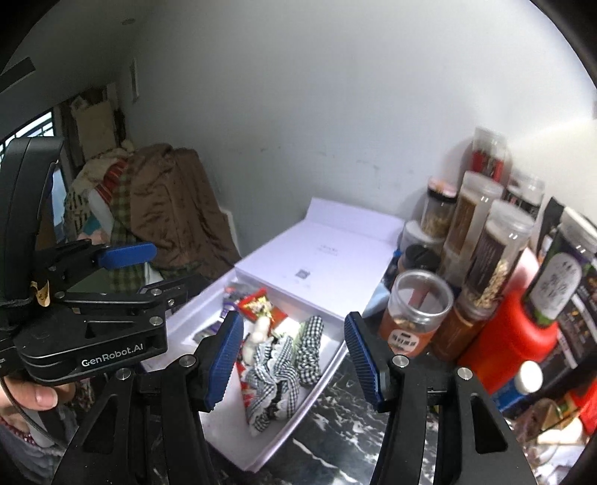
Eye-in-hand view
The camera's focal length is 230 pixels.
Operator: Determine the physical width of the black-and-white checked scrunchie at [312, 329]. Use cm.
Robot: 2.8 cm
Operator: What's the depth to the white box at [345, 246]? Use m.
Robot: 0.427 m
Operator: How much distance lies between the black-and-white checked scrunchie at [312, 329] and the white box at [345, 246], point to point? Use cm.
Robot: 19.5 cm
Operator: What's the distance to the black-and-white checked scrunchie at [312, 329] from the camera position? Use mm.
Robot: 284 mm
